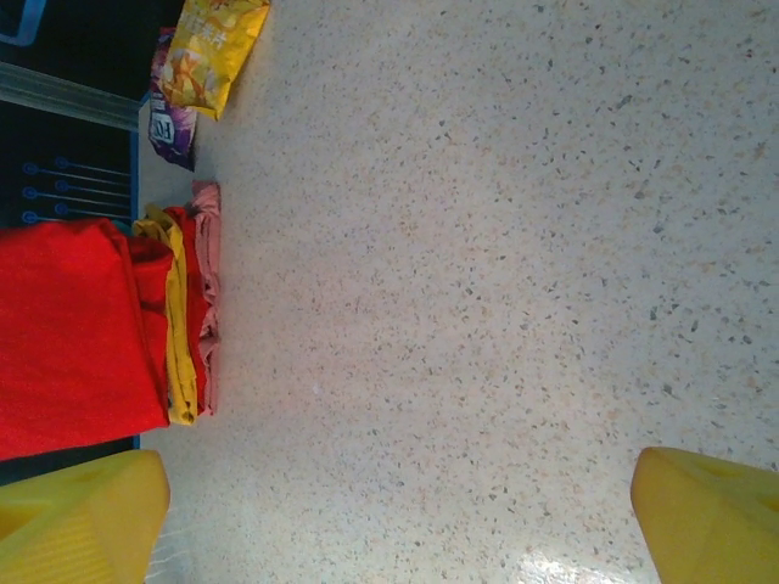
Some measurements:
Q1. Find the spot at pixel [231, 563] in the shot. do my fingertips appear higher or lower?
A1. The fingertips are higher in the shot.

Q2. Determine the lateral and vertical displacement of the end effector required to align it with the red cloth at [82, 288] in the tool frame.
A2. The gripper should go 27.6 centimeters left and 10.6 centimeters down.

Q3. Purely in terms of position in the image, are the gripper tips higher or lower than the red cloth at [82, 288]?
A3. In the image, the gripper tips appear lower than the red cloth at [82, 288].

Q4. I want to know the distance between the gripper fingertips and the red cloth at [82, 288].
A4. My estimate: 42.6 centimeters.

